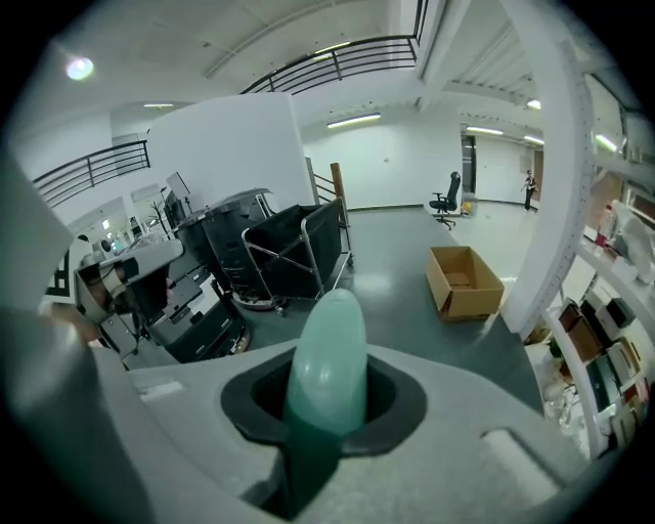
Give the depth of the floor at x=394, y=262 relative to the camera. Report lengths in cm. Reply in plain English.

The camera is separated from the floor at x=394, y=262 by 169.7 cm.

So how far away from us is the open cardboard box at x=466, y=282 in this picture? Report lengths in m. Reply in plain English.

From the viewpoint of this photo, the open cardboard box at x=466, y=282 is 1.130 m away.

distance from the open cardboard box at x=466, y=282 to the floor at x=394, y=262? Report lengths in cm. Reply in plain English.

A string stretched from the open cardboard box at x=466, y=282 to the floor at x=394, y=262 would measure 77.6 cm.

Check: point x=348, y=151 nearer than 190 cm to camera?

No.

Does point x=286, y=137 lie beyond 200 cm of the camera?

No.

